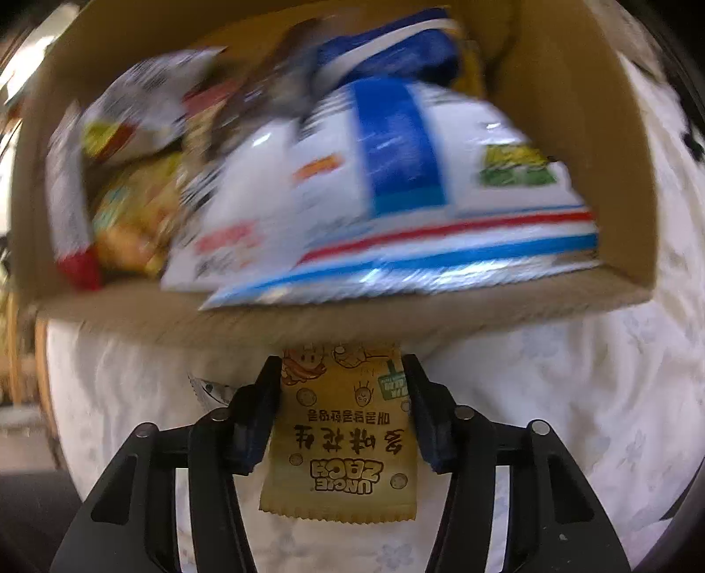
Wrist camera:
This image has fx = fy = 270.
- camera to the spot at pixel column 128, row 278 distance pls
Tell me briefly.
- From the lens, the spot at pixel column 128, row 278 is about 11.0 centimeters away.
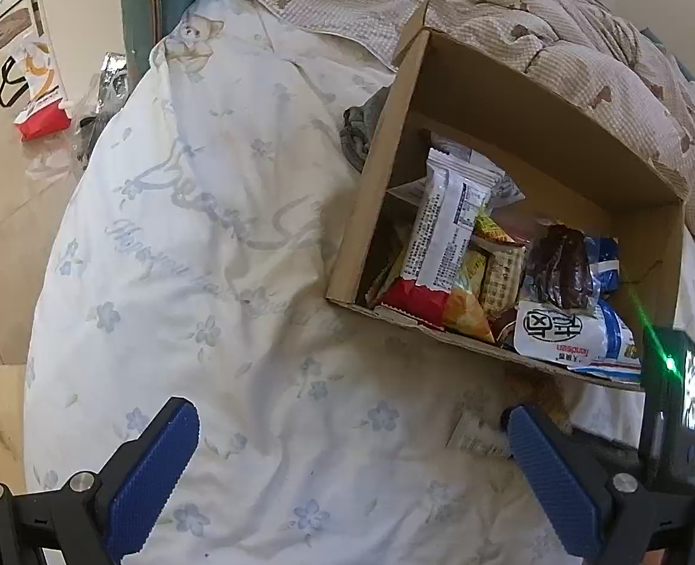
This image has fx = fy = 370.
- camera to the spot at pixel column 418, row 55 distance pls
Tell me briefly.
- From the lens, the spot at pixel column 418, row 55 is about 18.8 centimeters away.
